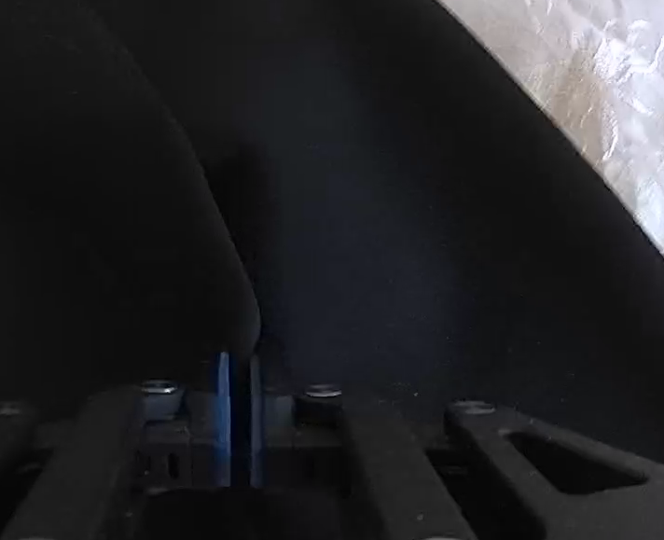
Quick one: how much further out is the pants at (223,62) than the point at (77,260)?
=> By about 44 mm.
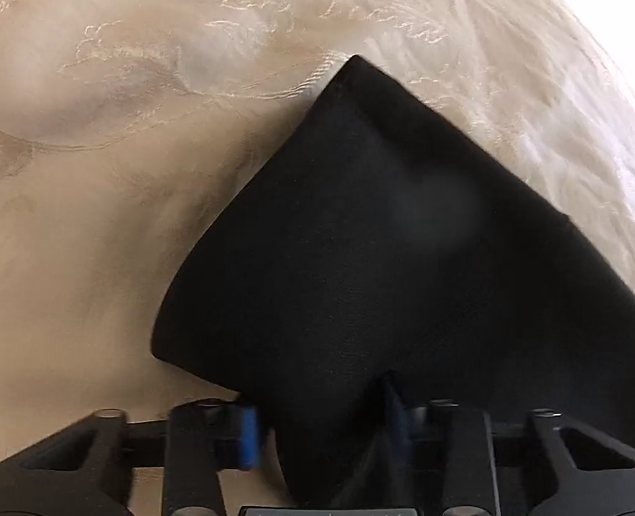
Quick one: how much further out is the pants at (395,233) than the point at (474,421)?
=> By about 53 mm.
